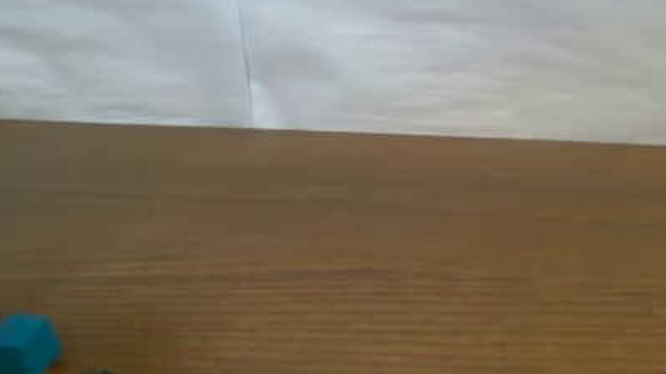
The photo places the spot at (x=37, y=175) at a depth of 59.0 cm.
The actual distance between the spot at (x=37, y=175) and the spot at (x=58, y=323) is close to 26.0 cm.
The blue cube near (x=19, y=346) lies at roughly 32.7 cm from the camera.
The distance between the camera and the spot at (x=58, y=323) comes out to 38.1 cm.
